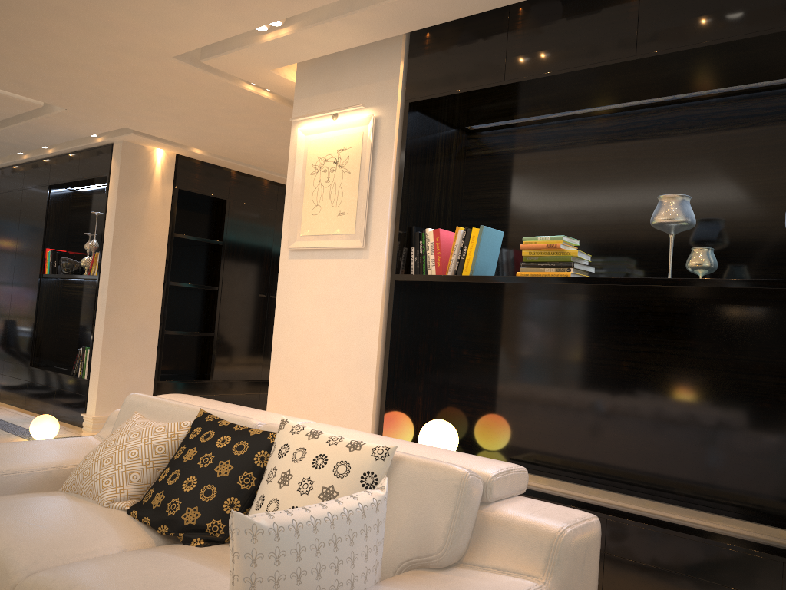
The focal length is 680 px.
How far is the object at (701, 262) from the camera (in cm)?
284.3
